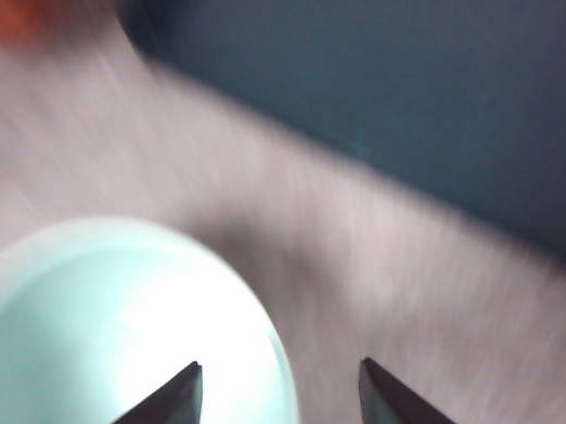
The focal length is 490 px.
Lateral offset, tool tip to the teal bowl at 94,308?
left: 0.074 metres
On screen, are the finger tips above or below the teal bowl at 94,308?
below
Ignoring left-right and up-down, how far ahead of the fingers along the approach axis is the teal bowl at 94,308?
0.070 metres
